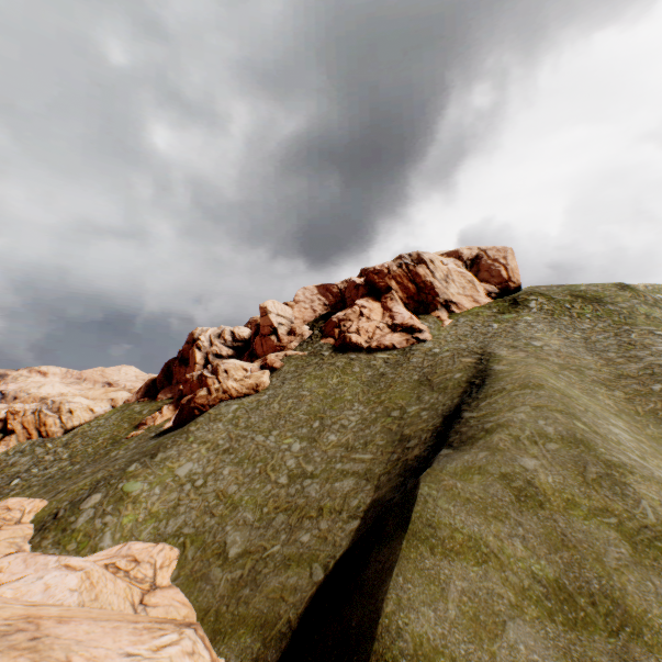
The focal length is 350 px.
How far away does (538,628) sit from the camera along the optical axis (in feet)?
28.9

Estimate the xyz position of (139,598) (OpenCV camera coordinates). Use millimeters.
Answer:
(-8635, 12145, 16144)

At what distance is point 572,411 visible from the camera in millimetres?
18191

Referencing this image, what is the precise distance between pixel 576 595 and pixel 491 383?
16.4 metres

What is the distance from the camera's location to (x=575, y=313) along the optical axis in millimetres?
43893

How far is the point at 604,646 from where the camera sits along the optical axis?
27.5 feet

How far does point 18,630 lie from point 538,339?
41398 mm

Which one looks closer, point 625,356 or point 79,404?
point 625,356

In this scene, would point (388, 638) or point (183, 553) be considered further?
point (183, 553)

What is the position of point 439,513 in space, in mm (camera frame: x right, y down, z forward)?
(3764, 6299, 12146)

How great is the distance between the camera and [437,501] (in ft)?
41.4

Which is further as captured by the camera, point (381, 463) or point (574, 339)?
point (574, 339)

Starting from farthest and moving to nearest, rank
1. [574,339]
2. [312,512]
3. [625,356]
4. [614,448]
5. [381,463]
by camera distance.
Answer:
[574,339], [625,356], [381,463], [312,512], [614,448]

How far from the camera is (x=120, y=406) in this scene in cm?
5944

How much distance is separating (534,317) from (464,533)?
40.1 m

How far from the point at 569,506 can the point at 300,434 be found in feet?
70.2

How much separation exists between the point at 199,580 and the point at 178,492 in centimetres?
856

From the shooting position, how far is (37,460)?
4654 centimetres

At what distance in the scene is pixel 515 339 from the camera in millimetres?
37806

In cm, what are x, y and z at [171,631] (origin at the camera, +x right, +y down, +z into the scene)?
(-460, 873, 1033)

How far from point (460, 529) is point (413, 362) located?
2796 cm

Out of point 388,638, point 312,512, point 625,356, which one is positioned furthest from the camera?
point 625,356

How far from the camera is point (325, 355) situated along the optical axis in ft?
150
